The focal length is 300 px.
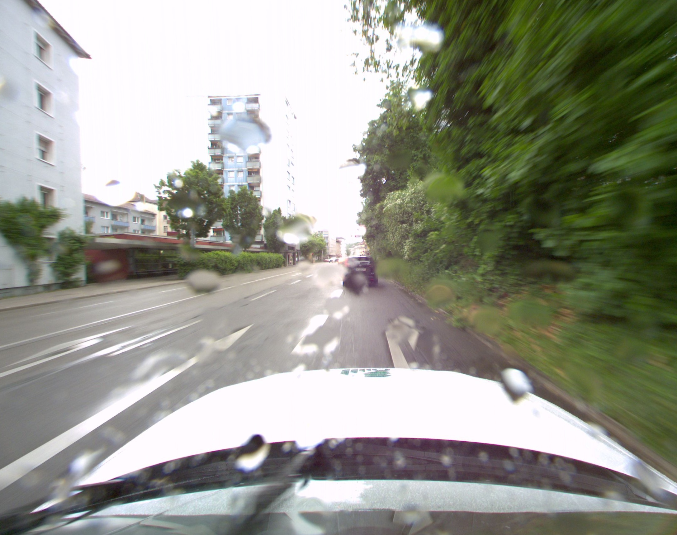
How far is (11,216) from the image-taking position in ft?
51.1

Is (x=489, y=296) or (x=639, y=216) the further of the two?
(x=489, y=296)

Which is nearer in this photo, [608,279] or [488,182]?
[608,279]

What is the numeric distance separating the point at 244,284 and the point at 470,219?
46.7 ft

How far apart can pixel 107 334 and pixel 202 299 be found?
17.0 feet

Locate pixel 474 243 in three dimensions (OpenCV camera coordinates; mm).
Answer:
(3044, -536, 6468)

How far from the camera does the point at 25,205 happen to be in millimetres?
16434

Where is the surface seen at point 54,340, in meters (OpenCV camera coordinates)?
(-5.40, 1.37, 6.31)

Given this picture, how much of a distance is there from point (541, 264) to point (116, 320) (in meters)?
9.77

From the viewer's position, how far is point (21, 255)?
16.3 meters

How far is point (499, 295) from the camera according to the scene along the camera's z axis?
558 cm

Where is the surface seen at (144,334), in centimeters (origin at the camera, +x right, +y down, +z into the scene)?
(-395, 135, 663)

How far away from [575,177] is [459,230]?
11.8 feet

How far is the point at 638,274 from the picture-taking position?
2.91m

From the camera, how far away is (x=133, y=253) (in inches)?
1017

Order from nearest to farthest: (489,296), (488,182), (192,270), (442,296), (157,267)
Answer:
(488,182)
(489,296)
(442,296)
(192,270)
(157,267)

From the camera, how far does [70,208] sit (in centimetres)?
1997

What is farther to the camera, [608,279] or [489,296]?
[489,296]

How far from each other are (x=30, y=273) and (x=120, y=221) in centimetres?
5526

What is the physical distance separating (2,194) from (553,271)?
72.6ft

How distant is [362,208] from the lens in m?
51.4

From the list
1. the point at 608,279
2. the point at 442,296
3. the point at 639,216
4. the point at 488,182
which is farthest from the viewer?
the point at 442,296

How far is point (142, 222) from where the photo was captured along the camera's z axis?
7209 centimetres
